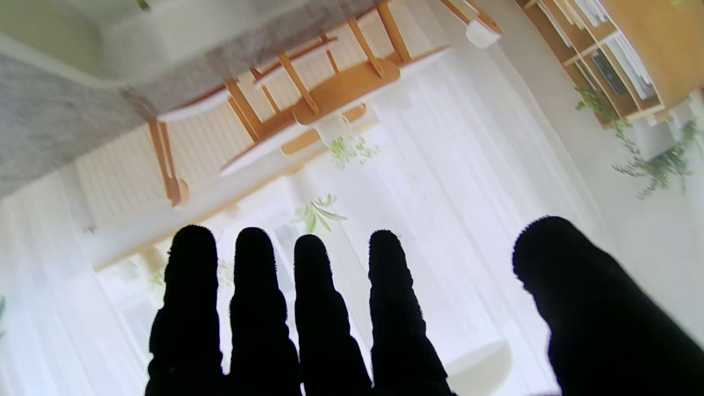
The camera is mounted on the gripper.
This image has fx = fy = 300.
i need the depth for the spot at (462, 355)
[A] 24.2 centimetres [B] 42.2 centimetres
[B]
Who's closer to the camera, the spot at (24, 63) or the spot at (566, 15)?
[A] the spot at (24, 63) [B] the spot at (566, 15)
[A]
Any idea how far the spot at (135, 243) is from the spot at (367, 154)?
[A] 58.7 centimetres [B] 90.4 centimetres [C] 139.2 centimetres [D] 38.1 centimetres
[D]
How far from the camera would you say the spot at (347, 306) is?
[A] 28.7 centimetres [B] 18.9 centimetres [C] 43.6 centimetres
[C]
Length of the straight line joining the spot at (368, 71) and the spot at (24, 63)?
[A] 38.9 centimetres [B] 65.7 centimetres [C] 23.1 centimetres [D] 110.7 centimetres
[A]
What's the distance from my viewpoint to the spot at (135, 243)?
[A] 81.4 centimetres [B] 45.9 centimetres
[B]
